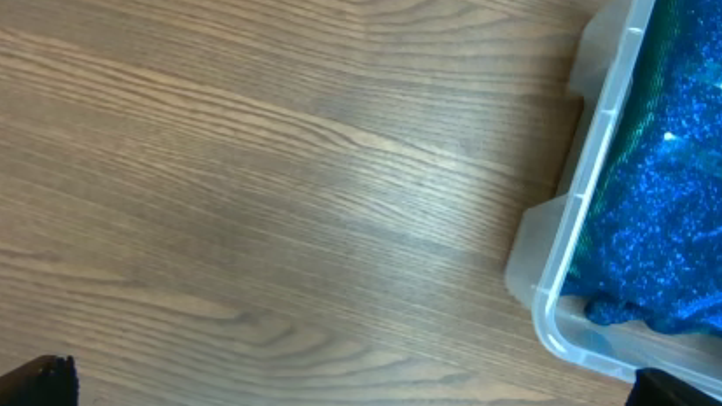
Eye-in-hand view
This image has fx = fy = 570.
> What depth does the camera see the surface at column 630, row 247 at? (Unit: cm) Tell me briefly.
Looking through the camera, the surface at column 630, row 247 is about 33.9 centimeters away.
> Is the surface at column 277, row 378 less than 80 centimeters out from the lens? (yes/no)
Yes.
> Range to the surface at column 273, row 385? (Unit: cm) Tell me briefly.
Looking through the camera, the surface at column 273, row 385 is about 44.7 centimeters away.
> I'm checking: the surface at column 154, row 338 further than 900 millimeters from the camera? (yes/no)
No.
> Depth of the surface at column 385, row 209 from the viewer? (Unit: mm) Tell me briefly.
Along the camera's viewing axis, the surface at column 385, row 209 is 452 millimeters out.
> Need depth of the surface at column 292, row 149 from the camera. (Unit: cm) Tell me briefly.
The distance from the camera to the surface at column 292, row 149 is 45.1 centimeters.
